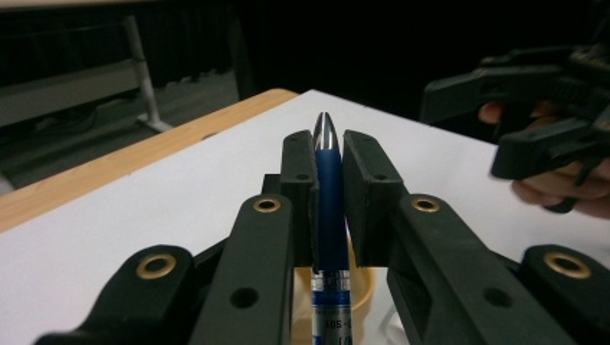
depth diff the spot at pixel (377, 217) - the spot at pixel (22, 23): -74.8 cm.
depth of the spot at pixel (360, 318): 18.9 cm.
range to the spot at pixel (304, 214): 7.3 cm.
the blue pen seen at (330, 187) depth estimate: 9.2 cm.
